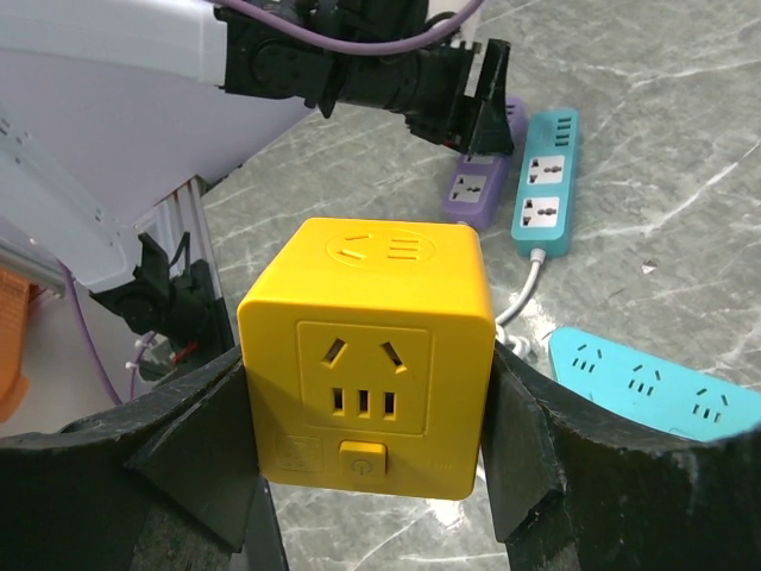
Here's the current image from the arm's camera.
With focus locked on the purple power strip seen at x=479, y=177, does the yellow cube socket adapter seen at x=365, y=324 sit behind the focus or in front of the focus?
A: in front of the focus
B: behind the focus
A: in front of the focus
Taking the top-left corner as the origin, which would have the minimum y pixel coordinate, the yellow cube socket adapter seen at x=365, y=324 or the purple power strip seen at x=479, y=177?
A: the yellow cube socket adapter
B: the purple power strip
B: the purple power strip
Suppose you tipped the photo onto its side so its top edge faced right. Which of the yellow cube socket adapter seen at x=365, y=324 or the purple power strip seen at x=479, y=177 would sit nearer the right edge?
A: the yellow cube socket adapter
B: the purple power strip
B: the purple power strip
